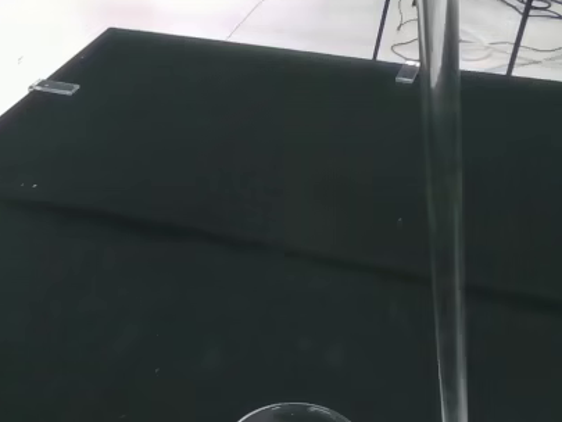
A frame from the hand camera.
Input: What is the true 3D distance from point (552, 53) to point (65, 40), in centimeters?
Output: Best guess: 149.8 centimeters.
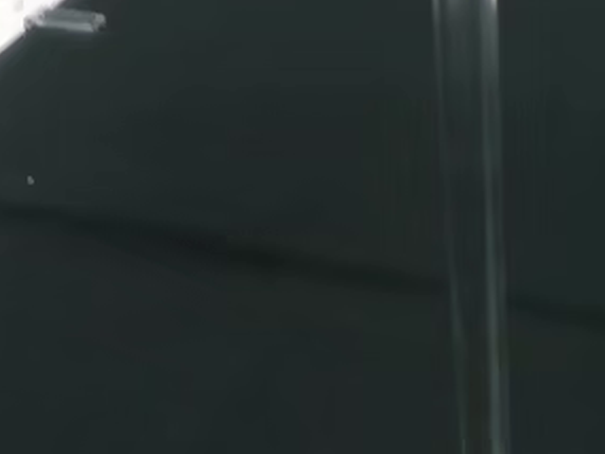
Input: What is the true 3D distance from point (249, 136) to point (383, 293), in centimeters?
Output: Best guess: 14.6 centimeters.
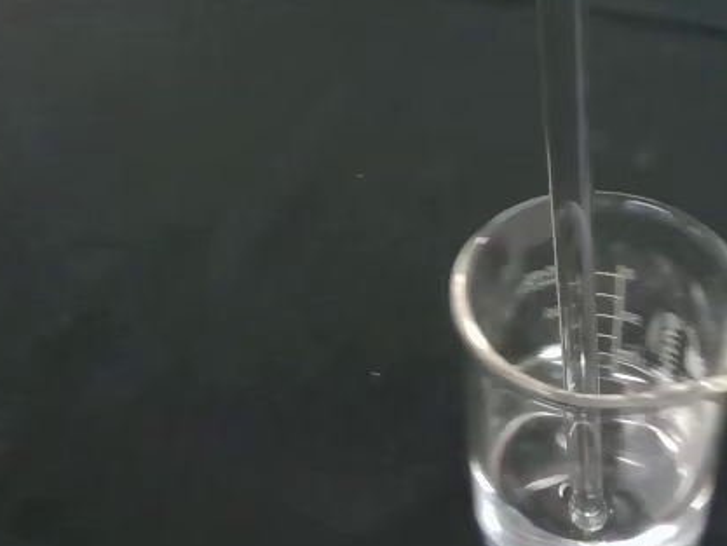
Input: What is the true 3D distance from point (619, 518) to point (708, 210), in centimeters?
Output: Best guess: 15.7 centimeters.
